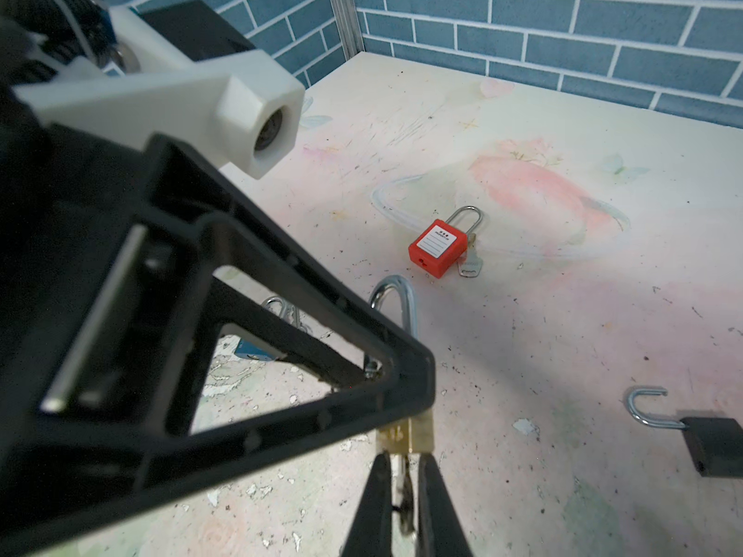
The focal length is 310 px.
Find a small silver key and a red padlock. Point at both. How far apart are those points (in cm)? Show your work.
Small silver key: at (469, 262), depth ≈ 31.0 cm
Red padlock: at (441, 244), depth ≈ 30.2 cm
Gap in the image plane ≈ 3.2 cm
Depth gap = 31.0 - 30.2 = 0.8 cm
Straight-line distance = sqrt(gap in the image plane^2 + depth gap^2) = sqrt(3.2^2 + 0.8^2) = 3.3 cm
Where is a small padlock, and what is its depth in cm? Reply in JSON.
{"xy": [716, 439], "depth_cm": 19.4}
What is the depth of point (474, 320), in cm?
27.8
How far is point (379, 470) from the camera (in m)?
0.085
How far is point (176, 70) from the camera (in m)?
0.090
